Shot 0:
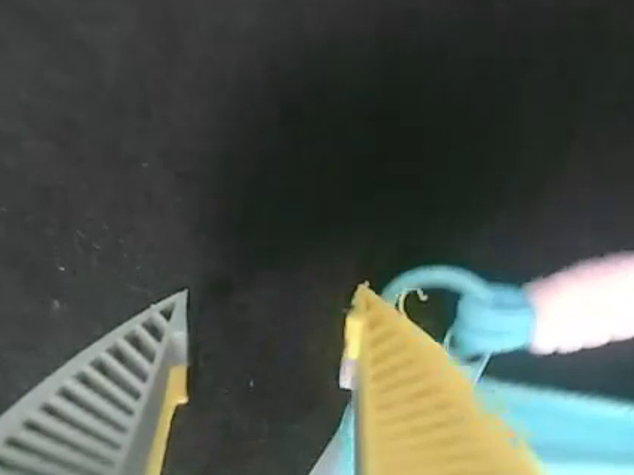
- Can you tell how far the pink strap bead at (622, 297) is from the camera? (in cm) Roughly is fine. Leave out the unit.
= 13
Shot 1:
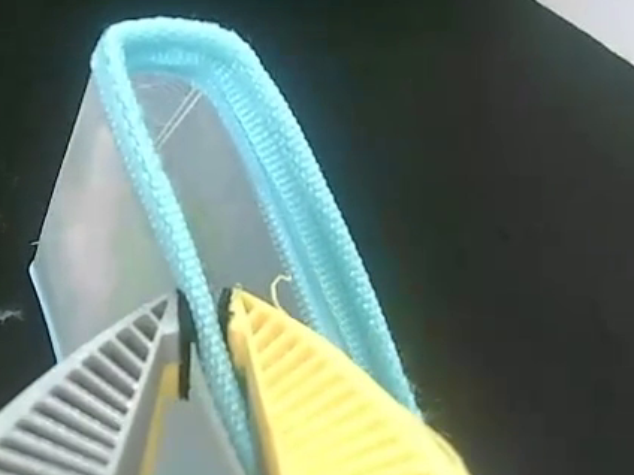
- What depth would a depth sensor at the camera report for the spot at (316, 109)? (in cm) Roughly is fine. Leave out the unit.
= 40
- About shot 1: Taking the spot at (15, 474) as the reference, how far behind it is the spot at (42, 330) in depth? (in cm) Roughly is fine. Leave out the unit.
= 21
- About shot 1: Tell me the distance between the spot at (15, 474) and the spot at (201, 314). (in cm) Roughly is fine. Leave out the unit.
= 5
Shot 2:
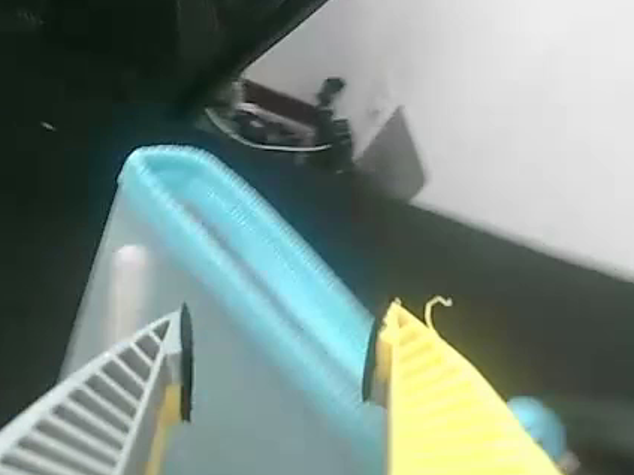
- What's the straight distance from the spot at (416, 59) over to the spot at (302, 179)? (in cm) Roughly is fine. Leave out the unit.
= 89
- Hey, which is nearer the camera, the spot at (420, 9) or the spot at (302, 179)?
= spot at (302, 179)
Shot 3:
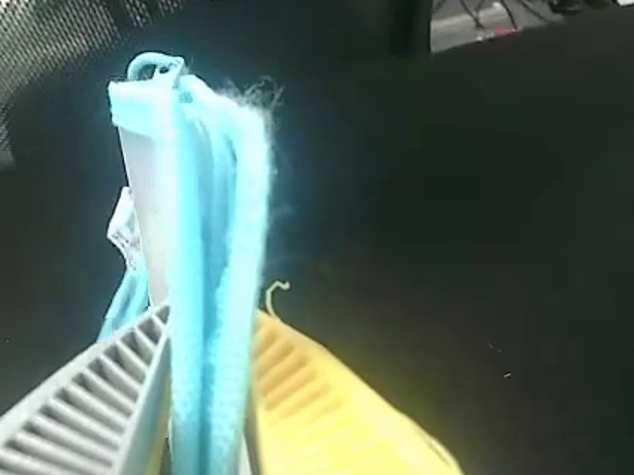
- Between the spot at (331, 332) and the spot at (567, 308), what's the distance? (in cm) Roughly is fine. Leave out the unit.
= 12
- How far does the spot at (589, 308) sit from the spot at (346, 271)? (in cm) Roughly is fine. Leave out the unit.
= 12
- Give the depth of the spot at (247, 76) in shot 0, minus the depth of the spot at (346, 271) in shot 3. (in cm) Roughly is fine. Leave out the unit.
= -27
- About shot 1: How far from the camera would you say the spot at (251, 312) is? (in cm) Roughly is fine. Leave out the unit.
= 13
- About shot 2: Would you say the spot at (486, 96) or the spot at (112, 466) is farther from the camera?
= spot at (486, 96)
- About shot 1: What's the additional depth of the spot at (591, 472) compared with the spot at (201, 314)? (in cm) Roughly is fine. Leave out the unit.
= 30
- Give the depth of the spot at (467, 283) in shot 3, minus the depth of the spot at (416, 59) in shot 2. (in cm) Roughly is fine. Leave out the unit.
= -105
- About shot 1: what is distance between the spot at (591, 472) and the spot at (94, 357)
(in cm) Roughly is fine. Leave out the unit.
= 40
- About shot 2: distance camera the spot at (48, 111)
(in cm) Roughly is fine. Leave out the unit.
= 53
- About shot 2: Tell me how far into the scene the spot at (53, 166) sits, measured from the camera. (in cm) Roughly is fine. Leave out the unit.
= 48
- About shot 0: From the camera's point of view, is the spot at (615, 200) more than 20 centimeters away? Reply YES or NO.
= NO
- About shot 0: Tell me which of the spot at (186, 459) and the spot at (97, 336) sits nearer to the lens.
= spot at (97, 336)
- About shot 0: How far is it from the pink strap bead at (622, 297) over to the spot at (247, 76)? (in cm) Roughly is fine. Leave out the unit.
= 8
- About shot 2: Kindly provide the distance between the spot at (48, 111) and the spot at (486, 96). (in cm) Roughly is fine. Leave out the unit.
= 88
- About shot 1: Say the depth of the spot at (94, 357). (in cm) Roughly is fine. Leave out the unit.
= 11
